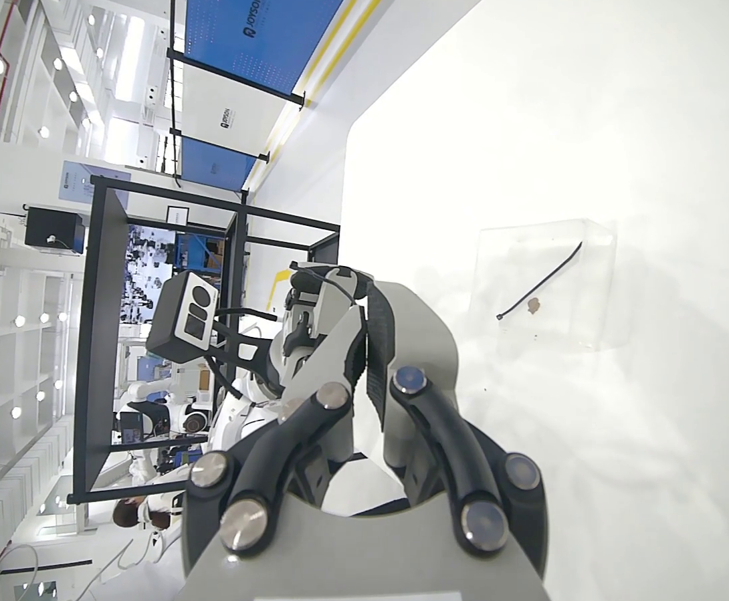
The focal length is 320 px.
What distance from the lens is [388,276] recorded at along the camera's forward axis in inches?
19.57

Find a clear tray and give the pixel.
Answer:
(563, 331)

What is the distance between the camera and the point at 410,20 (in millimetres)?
1642

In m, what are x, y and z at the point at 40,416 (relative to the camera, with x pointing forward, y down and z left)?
(4.174, 1.568, 4.367)

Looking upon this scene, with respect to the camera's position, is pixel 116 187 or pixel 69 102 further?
pixel 69 102

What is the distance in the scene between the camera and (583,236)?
0.250m

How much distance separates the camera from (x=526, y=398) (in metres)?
0.282

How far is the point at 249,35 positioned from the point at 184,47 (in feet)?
1.911

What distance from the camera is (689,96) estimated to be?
0.189m

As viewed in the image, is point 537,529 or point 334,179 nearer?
point 537,529

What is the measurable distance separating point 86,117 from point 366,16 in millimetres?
4279

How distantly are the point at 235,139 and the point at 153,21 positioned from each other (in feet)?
4.984

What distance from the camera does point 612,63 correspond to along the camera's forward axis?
0.234 meters

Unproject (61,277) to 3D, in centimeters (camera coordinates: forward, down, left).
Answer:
(425.7, -28.2, 410.7)

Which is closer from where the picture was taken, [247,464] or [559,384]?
[247,464]

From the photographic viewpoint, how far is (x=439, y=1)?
1.430 m

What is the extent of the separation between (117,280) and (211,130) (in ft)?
11.379

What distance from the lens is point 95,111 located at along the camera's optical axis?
407.5cm
